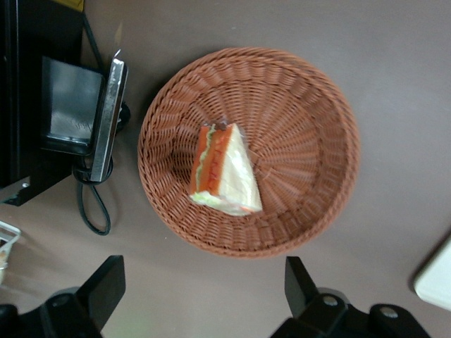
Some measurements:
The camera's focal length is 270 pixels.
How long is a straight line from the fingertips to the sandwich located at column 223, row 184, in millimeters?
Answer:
139 millimeters
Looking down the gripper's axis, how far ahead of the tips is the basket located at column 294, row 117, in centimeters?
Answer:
22.9 centimeters
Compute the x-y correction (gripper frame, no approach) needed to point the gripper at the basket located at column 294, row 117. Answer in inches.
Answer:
right 4.2 inches / up 3.6 inches
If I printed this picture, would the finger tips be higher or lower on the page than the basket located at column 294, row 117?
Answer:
lower
